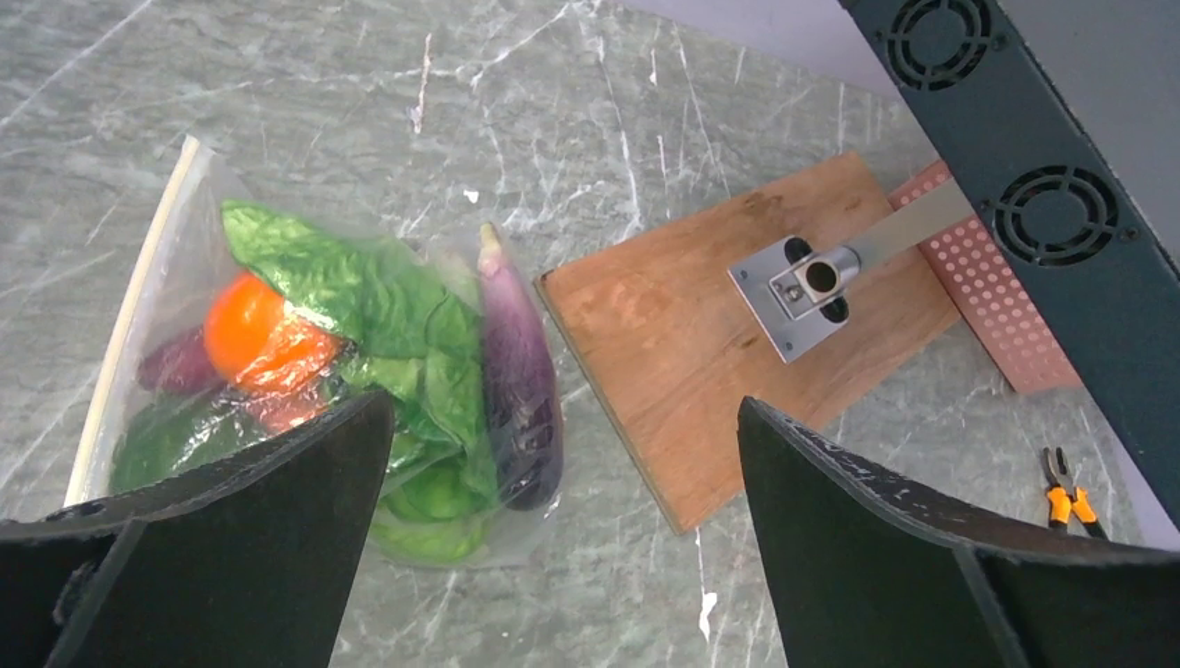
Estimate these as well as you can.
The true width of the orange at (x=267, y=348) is 5 centimetres.
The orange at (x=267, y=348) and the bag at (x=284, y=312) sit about 2 centimetres from each other.
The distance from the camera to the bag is 25 centimetres.
